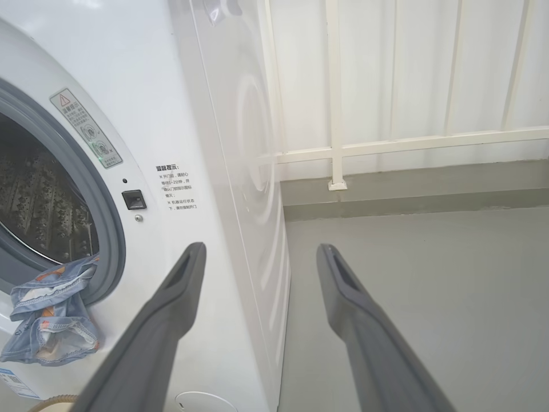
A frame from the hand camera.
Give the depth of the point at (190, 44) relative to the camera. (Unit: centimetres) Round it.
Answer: 22 centimetres
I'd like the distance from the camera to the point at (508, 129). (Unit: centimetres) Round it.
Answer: 96 centimetres
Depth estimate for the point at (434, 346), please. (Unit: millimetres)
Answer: 573 millimetres
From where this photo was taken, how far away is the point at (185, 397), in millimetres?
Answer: 433 millimetres
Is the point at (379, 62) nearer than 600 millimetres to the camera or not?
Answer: No
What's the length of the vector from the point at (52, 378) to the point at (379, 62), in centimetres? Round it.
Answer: 115 centimetres
